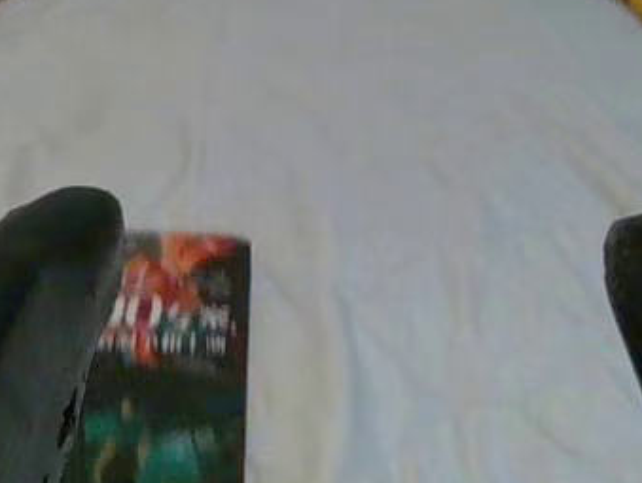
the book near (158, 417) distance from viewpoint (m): 0.345
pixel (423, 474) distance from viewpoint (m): 0.356
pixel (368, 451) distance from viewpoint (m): 0.361
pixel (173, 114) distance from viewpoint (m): 0.637
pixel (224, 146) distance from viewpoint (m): 0.596
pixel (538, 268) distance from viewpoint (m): 0.506
